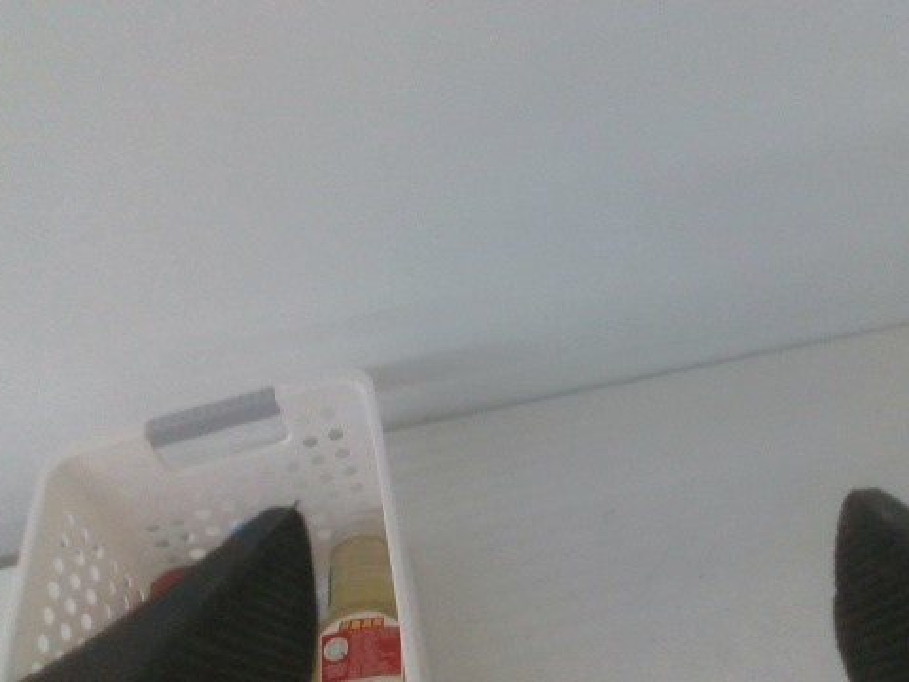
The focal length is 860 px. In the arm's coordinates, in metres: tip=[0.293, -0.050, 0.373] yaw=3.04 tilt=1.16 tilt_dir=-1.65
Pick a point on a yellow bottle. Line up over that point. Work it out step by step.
Yellow bottle: at (358, 610)
Where the gripper would land: below the image
Error right in the image ≈ -0.137 m
Error up in the image ≈ 0.180 m
Image right, in the arm's axes = (cos(yaw), sin(yaw)) = (cos(3.04), sin(3.04)) = (-0.995, 0.101)
Image up, in the arm's axes = (-sin(yaw), cos(yaw)) = (-0.101, -0.995)
Move = error right · image right + error up · image up = -0.137 · (-0.995, 0.101) + 0.180 · (-0.101, -0.995) = (0.118, -0.193) m
New position = tip + move = (0.293, -0.050) + (0.118, -0.193) = (0.411, -0.243) m
Distance to move = √(0.118² + (-0.193)²) = 0.226 m
Lined up to begin with (within 0.02 m)? 0.226 ≥ 0.02, so no
